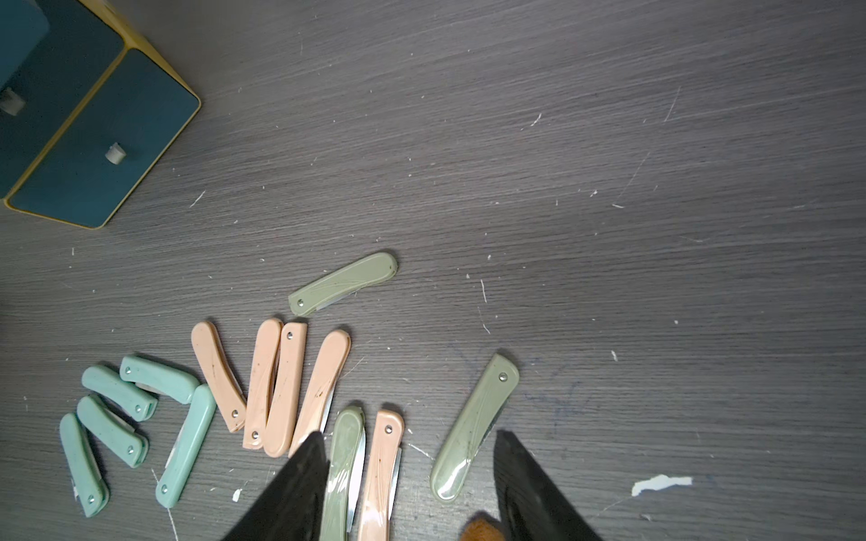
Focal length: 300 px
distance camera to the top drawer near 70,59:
249 millimetres
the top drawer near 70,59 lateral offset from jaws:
290 millimetres left
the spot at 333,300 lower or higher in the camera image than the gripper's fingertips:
higher
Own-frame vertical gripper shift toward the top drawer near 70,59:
up
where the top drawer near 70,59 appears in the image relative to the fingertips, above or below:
above
